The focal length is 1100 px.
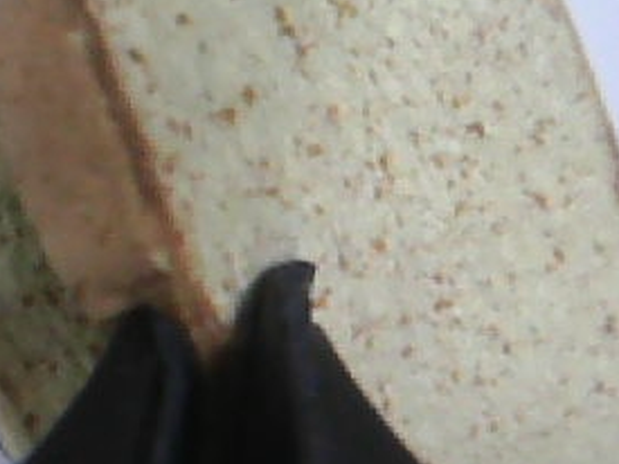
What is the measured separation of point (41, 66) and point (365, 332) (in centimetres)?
5.1

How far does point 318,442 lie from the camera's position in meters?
0.092

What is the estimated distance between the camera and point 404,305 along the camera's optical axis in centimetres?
14.4

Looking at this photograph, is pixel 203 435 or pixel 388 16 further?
pixel 388 16

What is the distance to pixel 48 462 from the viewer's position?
0.289ft

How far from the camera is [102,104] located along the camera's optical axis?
0.117m

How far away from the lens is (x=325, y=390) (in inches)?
4.01

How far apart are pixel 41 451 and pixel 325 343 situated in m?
0.033

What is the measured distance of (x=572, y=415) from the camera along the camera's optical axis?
15.6 centimetres

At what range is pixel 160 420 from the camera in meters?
0.098

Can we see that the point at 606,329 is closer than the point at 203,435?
No

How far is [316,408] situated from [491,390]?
5.8 cm

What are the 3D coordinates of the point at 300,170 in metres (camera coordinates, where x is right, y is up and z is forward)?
(-0.001, 0.008, 0.136)

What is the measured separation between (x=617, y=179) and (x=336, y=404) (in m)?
0.082

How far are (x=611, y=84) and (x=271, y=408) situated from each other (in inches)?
5.91

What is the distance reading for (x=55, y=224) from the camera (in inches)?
4.86

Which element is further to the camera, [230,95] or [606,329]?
[606,329]

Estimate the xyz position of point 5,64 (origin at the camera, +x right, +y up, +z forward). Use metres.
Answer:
(-0.035, 0.019, 0.124)

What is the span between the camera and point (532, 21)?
16.4 cm

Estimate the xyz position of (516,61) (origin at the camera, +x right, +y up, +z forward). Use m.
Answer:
(0.030, 0.025, 0.161)
